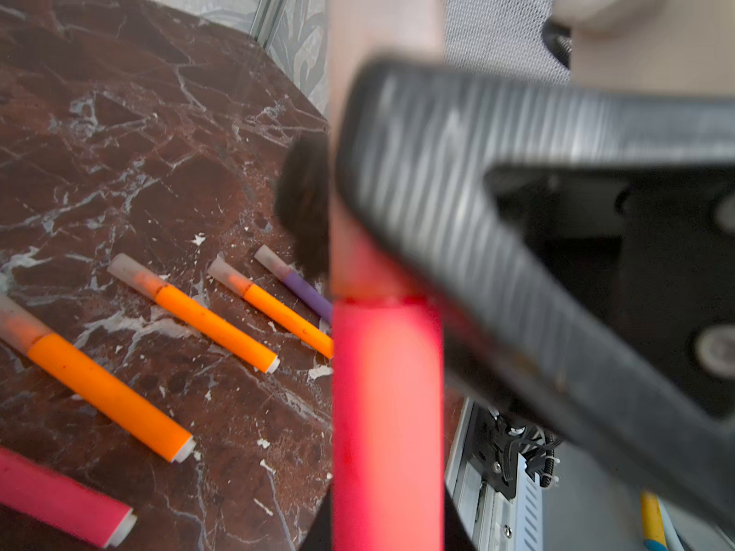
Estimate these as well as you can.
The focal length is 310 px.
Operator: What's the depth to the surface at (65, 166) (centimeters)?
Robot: 26.3 centimeters
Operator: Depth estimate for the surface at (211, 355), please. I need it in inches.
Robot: 9.5 inches
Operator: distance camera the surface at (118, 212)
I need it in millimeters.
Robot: 266 millimeters
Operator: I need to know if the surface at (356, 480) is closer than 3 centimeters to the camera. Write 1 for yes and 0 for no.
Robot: 0
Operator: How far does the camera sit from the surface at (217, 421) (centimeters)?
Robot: 21.8 centimeters
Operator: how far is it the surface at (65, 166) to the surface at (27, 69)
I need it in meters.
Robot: 0.114 meters
